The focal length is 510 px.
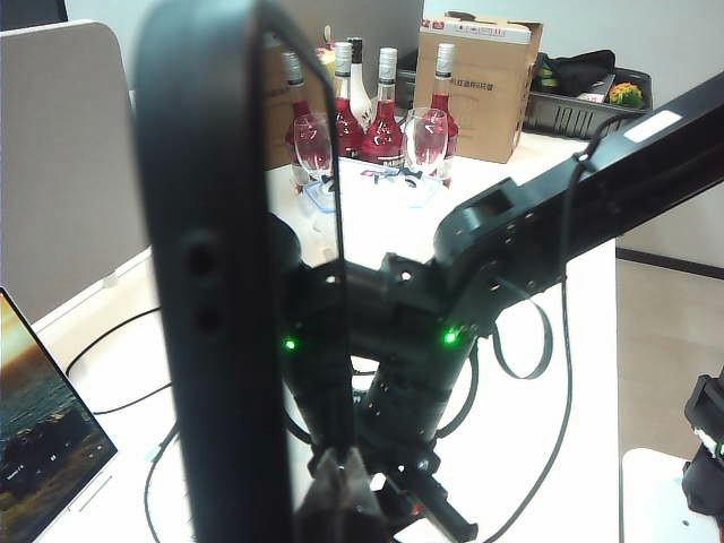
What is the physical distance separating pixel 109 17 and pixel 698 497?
146.3cm

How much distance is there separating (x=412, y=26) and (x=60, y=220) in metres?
1.274

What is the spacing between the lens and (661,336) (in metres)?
1.876

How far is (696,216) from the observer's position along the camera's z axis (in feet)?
6.910

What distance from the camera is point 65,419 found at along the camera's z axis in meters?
0.471

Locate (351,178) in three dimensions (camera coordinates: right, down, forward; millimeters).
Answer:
(-33, -155, 838)

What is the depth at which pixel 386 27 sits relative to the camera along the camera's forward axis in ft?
4.588

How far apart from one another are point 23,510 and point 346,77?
31.35 inches

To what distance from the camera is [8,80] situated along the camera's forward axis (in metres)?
0.538

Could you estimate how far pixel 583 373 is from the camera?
650 mm

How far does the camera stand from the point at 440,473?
51.9 centimetres

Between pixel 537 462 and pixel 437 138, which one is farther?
pixel 437 138

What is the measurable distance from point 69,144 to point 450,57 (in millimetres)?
680

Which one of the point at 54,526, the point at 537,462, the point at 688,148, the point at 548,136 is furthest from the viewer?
the point at 548,136

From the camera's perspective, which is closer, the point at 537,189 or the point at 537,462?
the point at 537,189

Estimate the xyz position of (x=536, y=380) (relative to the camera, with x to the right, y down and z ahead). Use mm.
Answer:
(204, 133, 637)

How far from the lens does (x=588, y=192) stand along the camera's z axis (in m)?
0.309

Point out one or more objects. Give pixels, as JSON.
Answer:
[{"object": "black phone", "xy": [216, 283]}]
